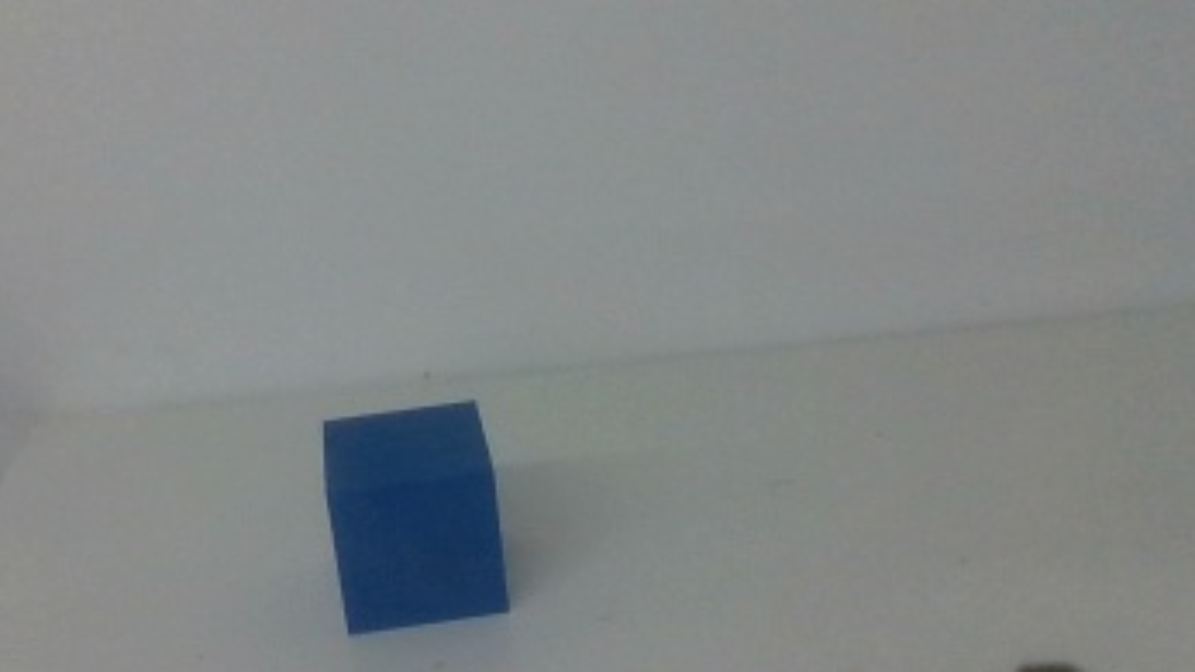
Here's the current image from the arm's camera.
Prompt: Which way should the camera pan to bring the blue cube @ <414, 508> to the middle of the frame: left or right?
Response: Left

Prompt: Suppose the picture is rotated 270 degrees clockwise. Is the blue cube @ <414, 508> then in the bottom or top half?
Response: Bottom

